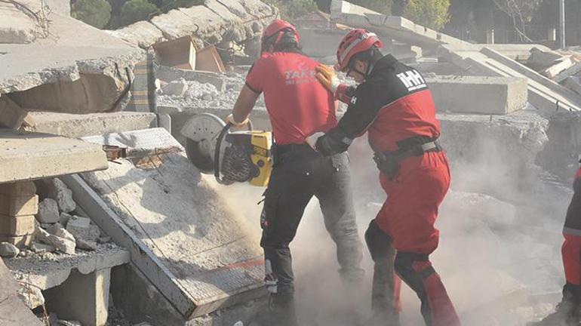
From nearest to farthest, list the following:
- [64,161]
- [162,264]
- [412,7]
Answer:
[64,161], [162,264], [412,7]

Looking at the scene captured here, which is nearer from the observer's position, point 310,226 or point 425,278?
point 425,278

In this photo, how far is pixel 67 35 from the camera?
17.4 feet

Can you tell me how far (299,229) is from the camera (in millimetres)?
6438

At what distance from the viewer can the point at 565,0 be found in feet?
121

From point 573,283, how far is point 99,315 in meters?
2.90

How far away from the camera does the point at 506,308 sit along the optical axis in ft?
18.5

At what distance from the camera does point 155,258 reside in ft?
17.0

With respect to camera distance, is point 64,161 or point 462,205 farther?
point 462,205

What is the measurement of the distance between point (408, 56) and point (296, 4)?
39.0ft

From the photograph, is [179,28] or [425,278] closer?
[425,278]

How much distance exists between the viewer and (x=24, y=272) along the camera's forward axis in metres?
4.59

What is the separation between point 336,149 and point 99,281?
1.66 meters

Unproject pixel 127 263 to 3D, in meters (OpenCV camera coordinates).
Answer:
(-1.05, 0.65, 5.21)

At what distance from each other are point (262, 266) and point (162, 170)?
1.05 meters

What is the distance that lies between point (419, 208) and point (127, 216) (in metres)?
1.95

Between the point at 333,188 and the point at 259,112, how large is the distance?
2.97 metres

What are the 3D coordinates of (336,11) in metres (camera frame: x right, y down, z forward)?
(0.94, -3.11, 16.56)

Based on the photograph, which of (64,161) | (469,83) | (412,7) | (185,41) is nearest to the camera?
(64,161)

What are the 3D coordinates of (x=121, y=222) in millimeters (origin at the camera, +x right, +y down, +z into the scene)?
(-1112, 389, 5285)

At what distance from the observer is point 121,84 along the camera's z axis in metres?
4.58

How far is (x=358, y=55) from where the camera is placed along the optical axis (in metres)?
5.00

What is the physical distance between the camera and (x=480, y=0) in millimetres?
38219
